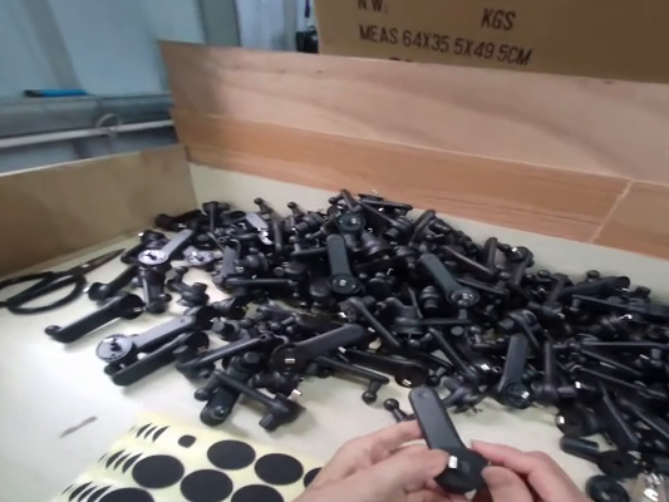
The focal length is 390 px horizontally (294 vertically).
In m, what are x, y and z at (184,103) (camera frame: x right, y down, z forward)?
(-0.233, -0.305, 0.702)

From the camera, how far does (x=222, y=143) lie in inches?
27.86

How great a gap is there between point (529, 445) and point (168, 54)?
2.723 feet

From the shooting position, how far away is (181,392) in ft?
1.288

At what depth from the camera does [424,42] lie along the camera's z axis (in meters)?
0.481

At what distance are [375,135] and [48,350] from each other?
1.743 ft

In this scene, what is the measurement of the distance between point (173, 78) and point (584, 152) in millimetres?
621

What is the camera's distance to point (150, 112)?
2.508 ft

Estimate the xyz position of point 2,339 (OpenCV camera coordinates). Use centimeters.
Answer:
(-35.8, 13.2, 46.1)

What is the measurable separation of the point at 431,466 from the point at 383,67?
0.566 m

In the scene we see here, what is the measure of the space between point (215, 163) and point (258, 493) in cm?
65.4

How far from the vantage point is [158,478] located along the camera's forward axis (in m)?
0.294

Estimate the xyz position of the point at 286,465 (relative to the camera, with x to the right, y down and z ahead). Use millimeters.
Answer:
(-39, 230, 299)

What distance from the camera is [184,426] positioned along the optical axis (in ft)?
1.118

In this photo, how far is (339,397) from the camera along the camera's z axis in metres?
0.378

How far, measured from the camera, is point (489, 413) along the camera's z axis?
1.168ft

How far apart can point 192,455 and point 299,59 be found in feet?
2.009

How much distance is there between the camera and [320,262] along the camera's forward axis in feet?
1.671
